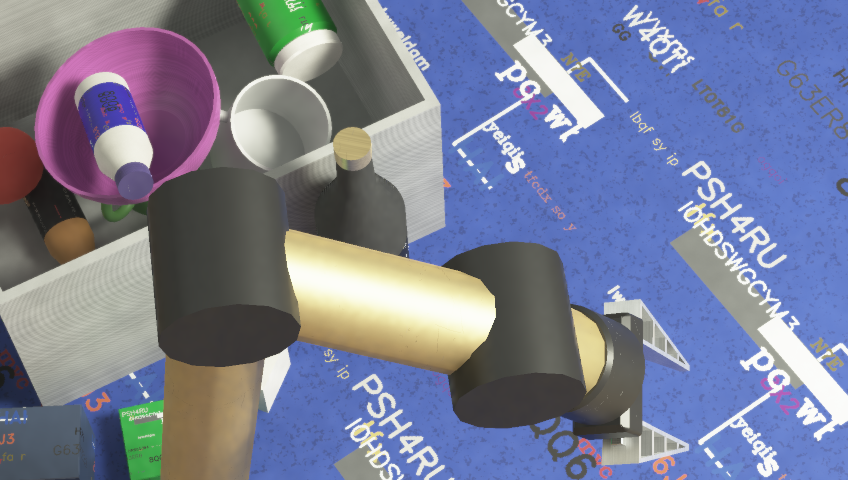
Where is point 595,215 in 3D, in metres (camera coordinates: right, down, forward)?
(0.158, -0.023, 2.026)

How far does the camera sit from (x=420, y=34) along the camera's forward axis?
6.963 feet

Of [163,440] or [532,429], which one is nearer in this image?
[163,440]

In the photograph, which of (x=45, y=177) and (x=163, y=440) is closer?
(x=163, y=440)

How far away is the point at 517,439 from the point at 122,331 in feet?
1.17

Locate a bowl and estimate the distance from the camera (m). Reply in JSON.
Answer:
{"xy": [160, 101], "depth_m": 1.939}

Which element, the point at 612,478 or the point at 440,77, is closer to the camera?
the point at 612,478

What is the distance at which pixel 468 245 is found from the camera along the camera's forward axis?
201.5 centimetres

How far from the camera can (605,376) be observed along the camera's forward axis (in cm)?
140.4

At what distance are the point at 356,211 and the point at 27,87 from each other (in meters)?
0.43

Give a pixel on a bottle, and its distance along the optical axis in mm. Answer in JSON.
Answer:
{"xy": [116, 133], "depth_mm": 1831}

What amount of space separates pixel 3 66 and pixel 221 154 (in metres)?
0.23

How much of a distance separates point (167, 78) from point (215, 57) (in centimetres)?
18.4

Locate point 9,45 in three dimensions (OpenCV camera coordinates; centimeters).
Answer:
(-37.5, -17.6, 198.4)

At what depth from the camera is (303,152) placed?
201.7cm

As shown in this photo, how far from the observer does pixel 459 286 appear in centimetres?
132.5

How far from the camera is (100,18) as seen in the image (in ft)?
6.61

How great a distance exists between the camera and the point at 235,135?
1.91m

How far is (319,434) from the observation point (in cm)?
193.3
